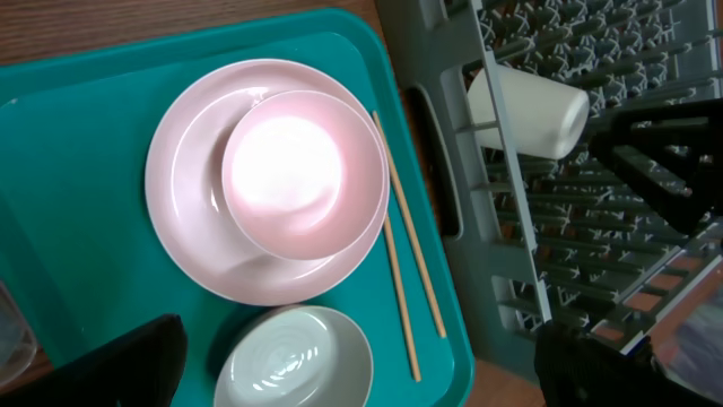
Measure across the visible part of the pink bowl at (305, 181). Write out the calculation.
True span ≈ 12.0 cm
Edge pixels: (240, 120), (365, 230)
Span in the image = √((365 - 240)² + (230 - 120)²) = 167 px
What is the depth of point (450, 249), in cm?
38.0
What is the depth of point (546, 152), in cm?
29.9
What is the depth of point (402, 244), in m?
0.358
